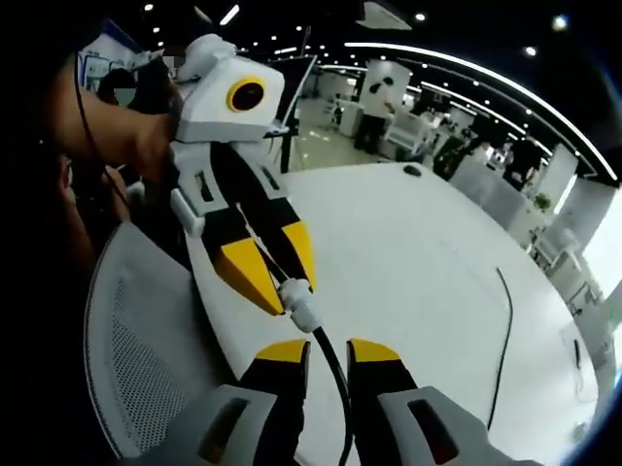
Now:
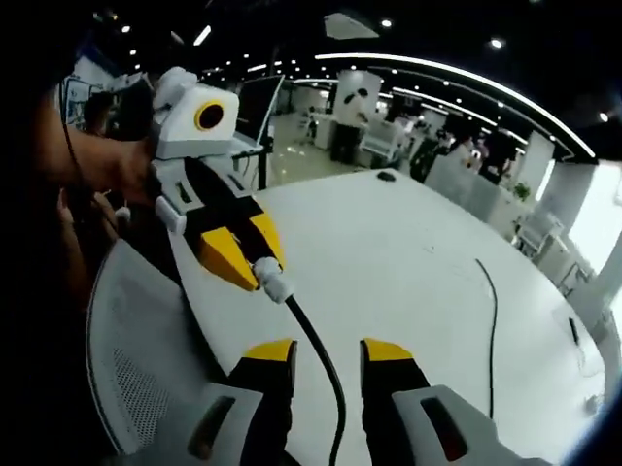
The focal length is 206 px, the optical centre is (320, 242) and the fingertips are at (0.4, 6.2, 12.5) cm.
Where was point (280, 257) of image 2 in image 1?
[310, 274]
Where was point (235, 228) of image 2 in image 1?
[262, 234]
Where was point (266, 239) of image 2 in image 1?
[299, 255]
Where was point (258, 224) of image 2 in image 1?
[290, 236]
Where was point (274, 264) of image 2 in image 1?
[305, 287]
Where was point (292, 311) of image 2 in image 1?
[316, 338]
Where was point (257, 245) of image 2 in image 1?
[287, 261]
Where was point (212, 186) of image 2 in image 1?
[241, 181]
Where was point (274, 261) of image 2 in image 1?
[305, 283]
